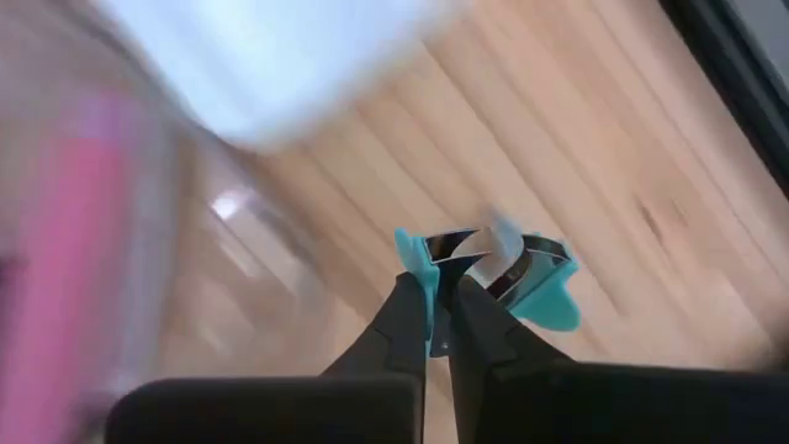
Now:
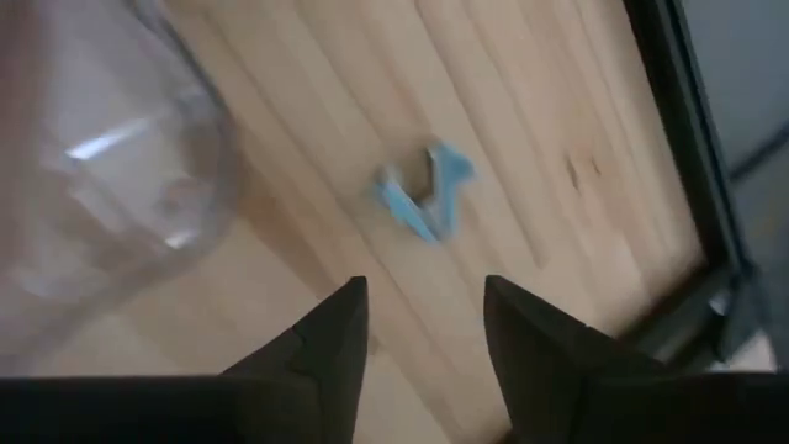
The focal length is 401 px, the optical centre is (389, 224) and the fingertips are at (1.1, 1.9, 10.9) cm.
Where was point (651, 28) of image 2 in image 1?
[712, 50]
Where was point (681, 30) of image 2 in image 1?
[749, 49]
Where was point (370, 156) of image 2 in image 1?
[438, 228]
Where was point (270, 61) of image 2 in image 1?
[346, 165]
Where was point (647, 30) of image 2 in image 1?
[708, 52]
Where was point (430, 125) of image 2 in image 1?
[491, 199]
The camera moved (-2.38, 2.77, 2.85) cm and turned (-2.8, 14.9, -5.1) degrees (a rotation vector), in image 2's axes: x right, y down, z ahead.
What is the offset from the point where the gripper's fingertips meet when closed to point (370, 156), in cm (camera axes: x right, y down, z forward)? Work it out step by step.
Same point in image 1: (438, 228)
Lens distortion: small
With the camera's turn undone = (438, 228) rotated by (2.8, -14.9, 5.1) degrees = (334, 208)
Parallax in y = 208 - 156 = 52 px
Pixels from centre = 208 - 224 = -16 px
Depth = (focal length * move down - pixels from centre * move ahead) / parallax = (401 * 2.77 - (-16) * 2.85) / 52 = (1110.77 - (-45.6)) / 52 = 1156.37 / 52 = 22.2 cm
Right of the camera = (x - centre x) * depth / focal length = (370 - 389) * 22.2 / 401 = -1.1 cm
Down from the camera = (y - centre y) * depth / focal length = (156 - 224) * 22.2 / 401 = -3.8 cm
Offset = (right, down, depth) - fingertips = (-1.1, -3.8, 22.2) - (1.1, 1.9, 10.9) = (-2.2, -5.7, 11.3) cm
Between the fingers? no
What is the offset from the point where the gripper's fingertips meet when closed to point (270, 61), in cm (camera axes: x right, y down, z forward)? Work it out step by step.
Same point in image 1: (346, 165)
Lens distortion: small
With the camera's turn undone = (346, 165) rotated by (2.8, -14.9, 5.1) degrees = (241, 132)
Parallax in y = 132 - 61 = 71 px
Pixels from centre = 132 - 224 = -92 px
Depth = (focal length * move down - pixels from centre * move ahead) / parallax = (401 * 2.77 - (-92) * 2.85) / 71 = (1110.77 - (-262.2)) / 71 = 1372.97 / 71 = 19.3 cm
Right of the camera = (x - centre x) * depth / focal length = (270 - 389) * 19.3 / 401 = -5.7 cm
Down from the camera = (y - centre y) * depth / focal length = (61 - 224) * 19.3 / 401 = -7.8 cm
Offset = (right, down, depth) - fingertips = (-5.7, -7.8, 19.3) - (1.1, 1.9, 10.9) = (-6.8, -9.7, 8.4) cm
Between the fingers? no
